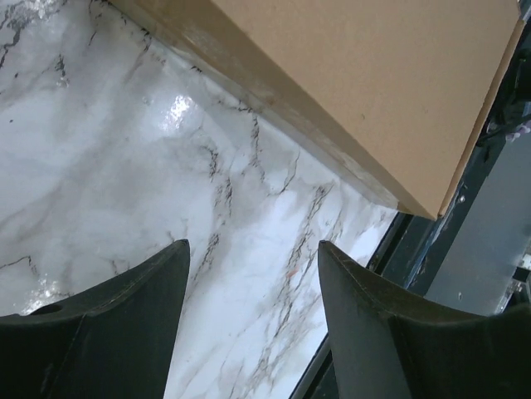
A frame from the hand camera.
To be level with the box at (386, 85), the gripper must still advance 74 mm.
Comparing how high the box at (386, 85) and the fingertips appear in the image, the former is higher.
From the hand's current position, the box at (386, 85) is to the right.
